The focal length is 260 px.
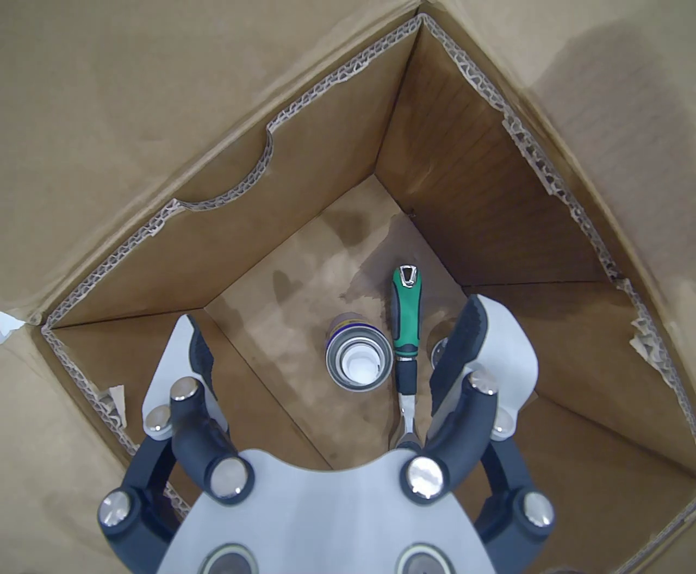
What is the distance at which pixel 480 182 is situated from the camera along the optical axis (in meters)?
0.144

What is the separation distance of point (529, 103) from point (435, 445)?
5.21 inches

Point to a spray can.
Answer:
[358, 362]

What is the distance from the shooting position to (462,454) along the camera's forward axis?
6.2cm

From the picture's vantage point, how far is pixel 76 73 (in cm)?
7.2

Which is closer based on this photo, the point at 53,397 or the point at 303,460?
the point at 53,397

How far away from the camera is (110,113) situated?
8.3 cm

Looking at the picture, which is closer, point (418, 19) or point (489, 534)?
point (489, 534)

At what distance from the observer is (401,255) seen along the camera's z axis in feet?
0.858

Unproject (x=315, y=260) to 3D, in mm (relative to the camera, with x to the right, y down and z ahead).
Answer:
(-25, -27, 261)

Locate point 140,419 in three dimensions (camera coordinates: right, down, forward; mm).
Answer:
(-107, 70, 138)

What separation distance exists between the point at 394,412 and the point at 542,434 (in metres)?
0.140

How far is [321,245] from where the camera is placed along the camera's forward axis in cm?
26.1

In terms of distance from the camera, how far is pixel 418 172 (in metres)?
0.189

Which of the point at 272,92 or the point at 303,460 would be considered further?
the point at 303,460

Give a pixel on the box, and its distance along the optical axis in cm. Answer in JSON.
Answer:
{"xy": [283, 191], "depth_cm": 16.3}

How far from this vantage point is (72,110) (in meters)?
0.077

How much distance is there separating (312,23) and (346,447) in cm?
31.4
